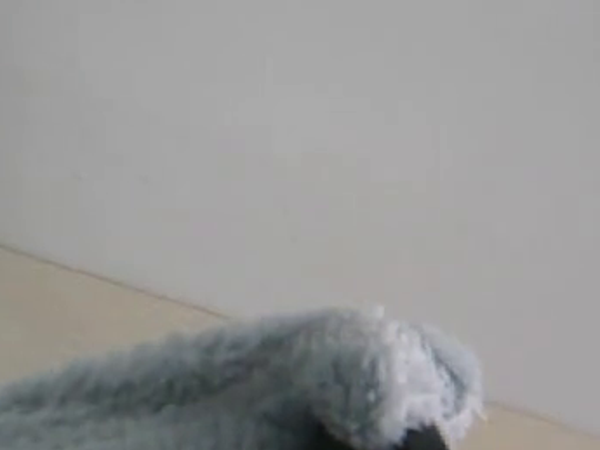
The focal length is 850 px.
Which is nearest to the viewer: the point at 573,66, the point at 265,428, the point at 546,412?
the point at 265,428

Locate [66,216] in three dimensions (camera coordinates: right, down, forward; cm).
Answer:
(-17.5, -0.6, 67.0)

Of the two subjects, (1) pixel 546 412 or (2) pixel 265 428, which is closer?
(2) pixel 265 428

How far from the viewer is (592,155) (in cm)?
57.2

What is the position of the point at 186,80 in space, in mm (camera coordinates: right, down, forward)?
(-74, -95, 583)

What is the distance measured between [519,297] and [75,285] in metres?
0.357

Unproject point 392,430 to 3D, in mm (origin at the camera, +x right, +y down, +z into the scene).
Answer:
(12, 27, 109)

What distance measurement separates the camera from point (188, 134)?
610 millimetres

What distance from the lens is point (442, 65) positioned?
0.549 metres

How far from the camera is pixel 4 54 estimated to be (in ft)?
1.947

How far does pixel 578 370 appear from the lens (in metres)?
0.697

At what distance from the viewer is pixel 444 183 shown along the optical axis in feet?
1.977

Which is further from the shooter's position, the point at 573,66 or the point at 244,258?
the point at 244,258

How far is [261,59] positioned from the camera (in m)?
0.566

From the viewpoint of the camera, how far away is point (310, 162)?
0.608m

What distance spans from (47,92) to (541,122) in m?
0.333

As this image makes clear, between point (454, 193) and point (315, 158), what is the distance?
102 millimetres

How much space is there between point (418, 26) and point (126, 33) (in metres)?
0.187

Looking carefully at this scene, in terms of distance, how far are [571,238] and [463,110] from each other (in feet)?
0.443

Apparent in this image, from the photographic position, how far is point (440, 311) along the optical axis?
67.7cm

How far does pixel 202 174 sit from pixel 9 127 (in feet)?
0.444

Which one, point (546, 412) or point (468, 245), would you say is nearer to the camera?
point (468, 245)

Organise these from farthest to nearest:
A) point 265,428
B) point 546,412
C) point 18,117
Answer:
point 546,412, point 18,117, point 265,428
